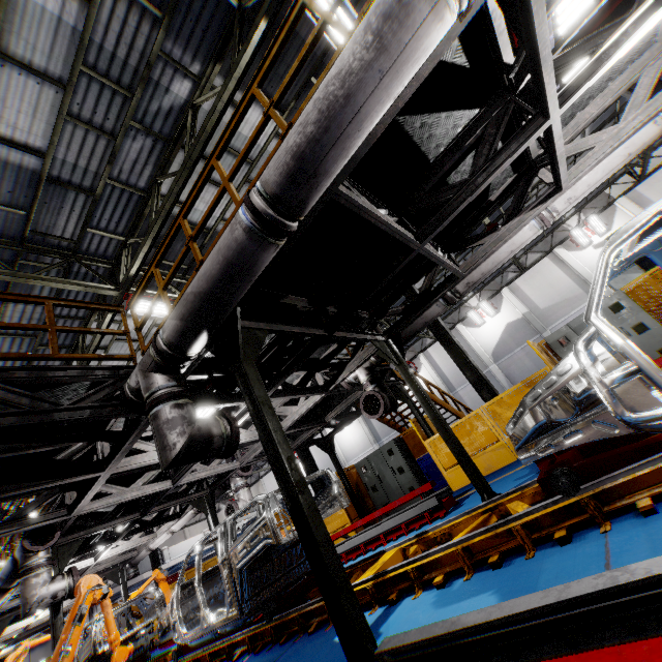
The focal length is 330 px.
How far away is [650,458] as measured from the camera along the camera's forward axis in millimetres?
2623

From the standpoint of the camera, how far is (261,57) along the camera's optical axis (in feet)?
22.7

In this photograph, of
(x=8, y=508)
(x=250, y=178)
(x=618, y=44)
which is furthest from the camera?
(x=8, y=508)

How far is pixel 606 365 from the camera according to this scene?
264cm

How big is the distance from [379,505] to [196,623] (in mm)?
7214

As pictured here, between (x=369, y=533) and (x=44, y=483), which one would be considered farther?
(x=369, y=533)

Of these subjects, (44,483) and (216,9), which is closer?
(44,483)

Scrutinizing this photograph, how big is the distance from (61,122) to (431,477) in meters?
12.5

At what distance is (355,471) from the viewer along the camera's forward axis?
13.3 meters

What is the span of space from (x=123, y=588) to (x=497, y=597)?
17190mm

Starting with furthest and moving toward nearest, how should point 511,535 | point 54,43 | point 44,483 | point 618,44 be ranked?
point 54,43 > point 44,483 > point 618,44 > point 511,535

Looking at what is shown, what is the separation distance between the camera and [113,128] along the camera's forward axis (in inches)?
264

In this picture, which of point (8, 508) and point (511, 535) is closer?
point (511, 535)

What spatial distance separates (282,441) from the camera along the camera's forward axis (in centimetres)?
328

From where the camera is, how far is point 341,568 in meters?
2.81

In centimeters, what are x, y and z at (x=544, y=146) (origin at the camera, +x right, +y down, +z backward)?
(292, -253, -453)

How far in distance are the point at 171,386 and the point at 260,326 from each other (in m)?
1.29

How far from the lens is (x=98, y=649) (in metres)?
8.29

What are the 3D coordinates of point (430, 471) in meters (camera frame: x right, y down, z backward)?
(3.14, 4.41, -10.42)

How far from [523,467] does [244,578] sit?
5787 mm

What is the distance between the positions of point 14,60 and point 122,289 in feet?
14.9

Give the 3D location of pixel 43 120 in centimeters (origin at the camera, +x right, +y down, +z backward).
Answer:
(-531, -390, -613)

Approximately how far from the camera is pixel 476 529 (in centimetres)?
402
